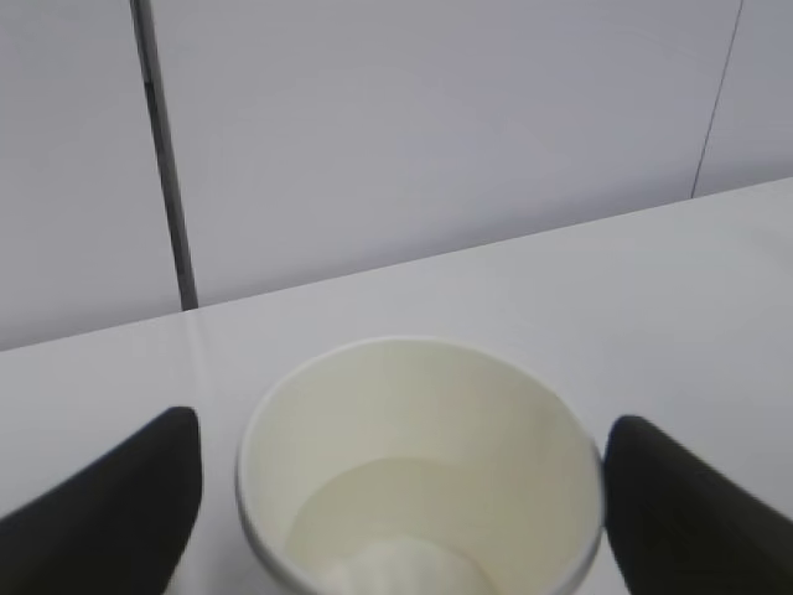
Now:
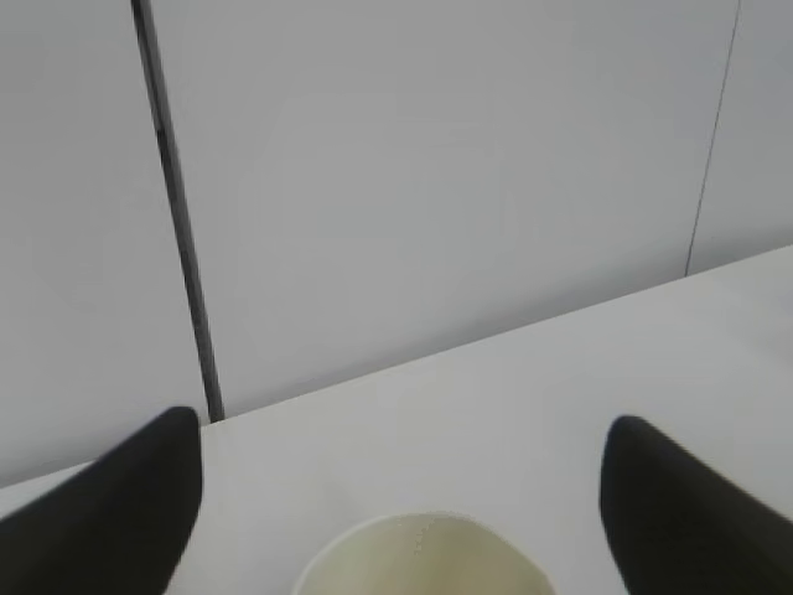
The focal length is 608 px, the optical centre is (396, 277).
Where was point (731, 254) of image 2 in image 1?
[738, 184]
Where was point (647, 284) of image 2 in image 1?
[650, 208]
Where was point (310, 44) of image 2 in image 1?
out of view
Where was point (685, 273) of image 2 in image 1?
[690, 200]
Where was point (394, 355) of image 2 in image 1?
[382, 256]
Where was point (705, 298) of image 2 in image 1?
[711, 220]
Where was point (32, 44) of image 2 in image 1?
out of view
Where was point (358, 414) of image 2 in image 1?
[341, 306]
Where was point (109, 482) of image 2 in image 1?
on the gripper
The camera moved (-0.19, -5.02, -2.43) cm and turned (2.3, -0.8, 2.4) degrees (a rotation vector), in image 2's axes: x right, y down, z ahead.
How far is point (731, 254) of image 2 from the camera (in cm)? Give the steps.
Same point in image 1: (738, 184)
Lens distortion: small
Without the rotation = (738, 184) rotated by (-2.3, 0.8, -2.4) degrees = (744, 194)
Parallax in y = 194 - 254 = -60 px
Pixels from centre = 194 - 277 = -83 px
Depth = (focal length · move down - pixels from centre · move ahead) / parallax = (608 · (-5.02) - (-83) · (-2.43)) / (-60) = (-3052.16 - 201.69) / (-60) = -3253.85 / (-60) = 54.2 cm
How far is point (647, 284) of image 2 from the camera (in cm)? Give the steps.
Same point in image 1: (650, 208)
Lens distortion: small
Without the rotation = (650, 208) rotated by (-2.3, 0.8, -2.4) degrees = (656, 222)
Parallax in y = 222 - 284 = -62 px
Pixels from centre = 222 - 277 = -55 px
Depth = (focal length · move down - pixels from centre · move ahead) / parallax = (608 · (-5.02) - (-55) · (-2.43)) / (-62) = (-3052.16 - 133.65) / (-62) = -3185.81 / (-62) = 51.4 cm
